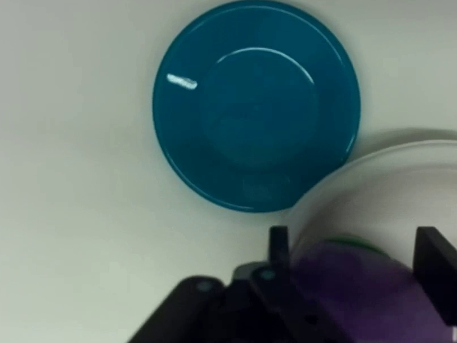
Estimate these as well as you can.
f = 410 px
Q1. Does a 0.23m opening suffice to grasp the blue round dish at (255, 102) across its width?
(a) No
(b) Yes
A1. (b) Yes

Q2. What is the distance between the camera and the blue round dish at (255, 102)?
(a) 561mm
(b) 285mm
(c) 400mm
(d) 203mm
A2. (d) 203mm

